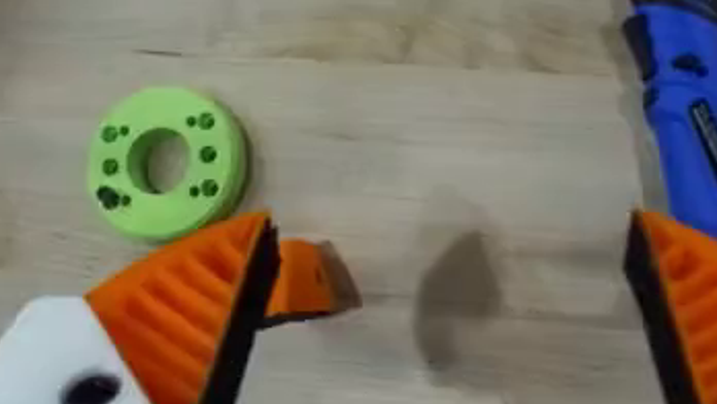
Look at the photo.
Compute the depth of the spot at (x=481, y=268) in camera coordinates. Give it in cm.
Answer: Its depth is about 41 cm.
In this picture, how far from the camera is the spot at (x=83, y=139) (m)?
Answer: 0.47 m or so.
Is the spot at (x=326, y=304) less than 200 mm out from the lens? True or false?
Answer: false
